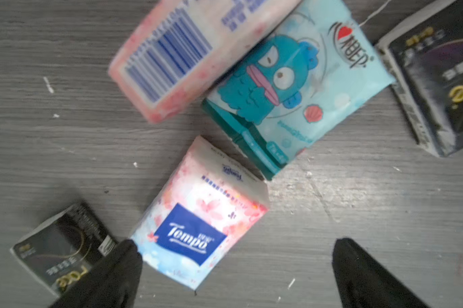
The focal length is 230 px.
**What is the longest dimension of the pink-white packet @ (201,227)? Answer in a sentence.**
I'd say 7.7 centimeters.

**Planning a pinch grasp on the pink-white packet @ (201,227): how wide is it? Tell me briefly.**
The pink-white packet @ (201,227): about 5.1 centimeters.

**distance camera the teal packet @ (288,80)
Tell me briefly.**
9.8 centimeters.

